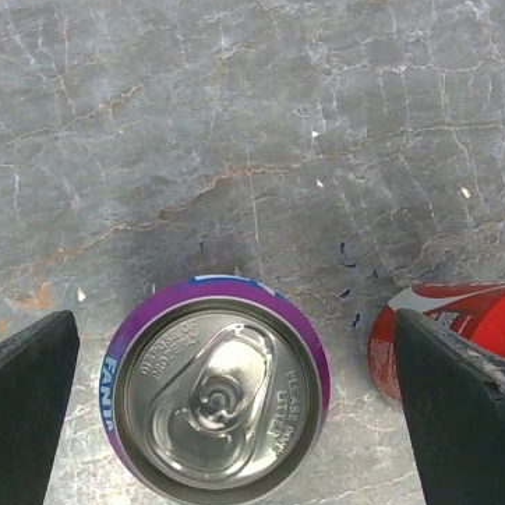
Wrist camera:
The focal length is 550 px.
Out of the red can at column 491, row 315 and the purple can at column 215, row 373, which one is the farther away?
The red can.
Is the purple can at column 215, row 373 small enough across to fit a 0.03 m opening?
No.
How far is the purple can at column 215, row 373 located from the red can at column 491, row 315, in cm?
Roughly 8 cm.
